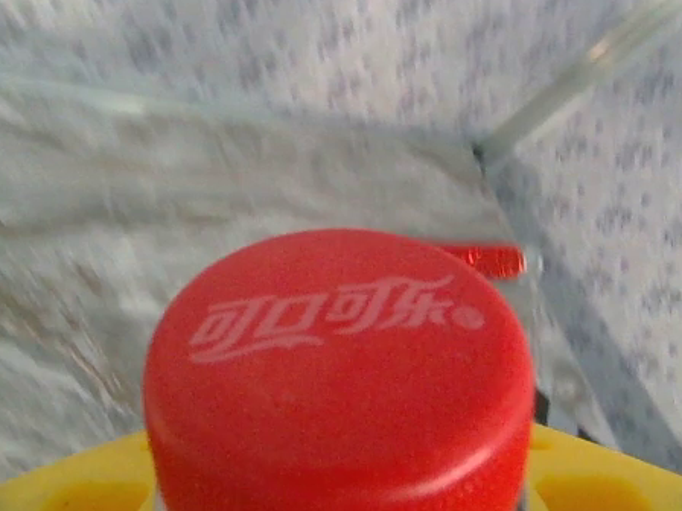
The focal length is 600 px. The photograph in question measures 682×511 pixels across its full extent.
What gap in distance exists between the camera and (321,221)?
60.3cm

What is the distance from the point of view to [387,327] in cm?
6.2

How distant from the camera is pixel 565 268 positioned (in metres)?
0.84

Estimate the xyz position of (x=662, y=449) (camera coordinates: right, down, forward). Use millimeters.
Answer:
(394, 237, 746)

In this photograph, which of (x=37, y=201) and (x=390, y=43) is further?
(x=390, y=43)

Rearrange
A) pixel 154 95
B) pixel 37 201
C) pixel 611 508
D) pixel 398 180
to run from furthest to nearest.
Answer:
pixel 398 180, pixel 154 95, pixel 37 201, pixel 611 508

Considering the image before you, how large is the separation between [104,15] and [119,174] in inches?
5.27

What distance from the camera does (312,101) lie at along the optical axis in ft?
2.23

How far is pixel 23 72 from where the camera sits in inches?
19.22

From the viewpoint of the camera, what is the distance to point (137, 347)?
428mm

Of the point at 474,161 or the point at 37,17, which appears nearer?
the point at 37,17

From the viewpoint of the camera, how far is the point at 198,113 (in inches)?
22.79

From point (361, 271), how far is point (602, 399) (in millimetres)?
830

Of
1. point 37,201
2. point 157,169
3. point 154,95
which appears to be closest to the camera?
point 37,201

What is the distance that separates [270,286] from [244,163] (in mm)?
529

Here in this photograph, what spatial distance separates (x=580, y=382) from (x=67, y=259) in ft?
1.93

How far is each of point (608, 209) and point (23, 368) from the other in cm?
70.5

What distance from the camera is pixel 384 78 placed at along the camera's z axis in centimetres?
68.7

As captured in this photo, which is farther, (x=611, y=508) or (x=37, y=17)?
(x=37, y=17)

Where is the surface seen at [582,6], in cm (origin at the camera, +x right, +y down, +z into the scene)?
(28.4, -29.3, 68.8)

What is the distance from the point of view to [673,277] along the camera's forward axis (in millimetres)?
733

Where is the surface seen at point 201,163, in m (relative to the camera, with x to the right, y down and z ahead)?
(-0.129, -0.086, 0.548)

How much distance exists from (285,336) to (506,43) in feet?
2.37
